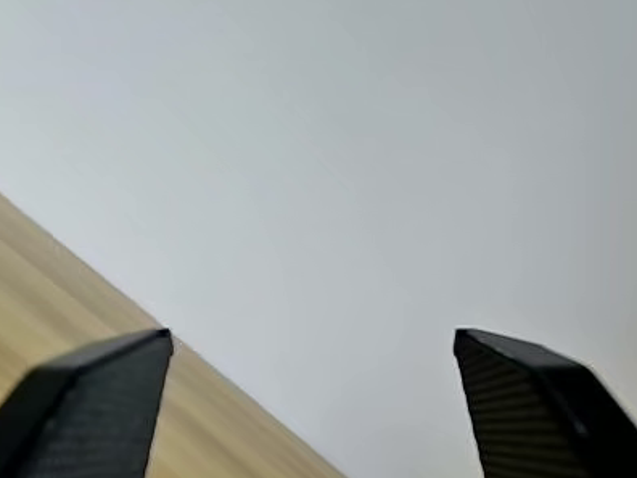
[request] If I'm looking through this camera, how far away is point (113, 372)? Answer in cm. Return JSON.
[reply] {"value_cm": 7.2}
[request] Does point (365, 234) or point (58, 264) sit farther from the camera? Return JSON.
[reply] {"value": "point (365, 234)"}
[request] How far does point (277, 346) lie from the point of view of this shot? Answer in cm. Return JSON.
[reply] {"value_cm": 59.4}
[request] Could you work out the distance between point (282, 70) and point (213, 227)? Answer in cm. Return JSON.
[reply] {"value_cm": 19.7}
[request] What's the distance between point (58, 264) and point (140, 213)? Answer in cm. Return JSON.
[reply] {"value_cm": 11.2}
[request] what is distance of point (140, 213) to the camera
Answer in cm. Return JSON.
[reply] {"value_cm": 57.6}
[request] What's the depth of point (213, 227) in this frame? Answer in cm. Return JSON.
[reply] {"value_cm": 58.6}
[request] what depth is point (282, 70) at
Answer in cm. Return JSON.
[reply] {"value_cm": 59.4}
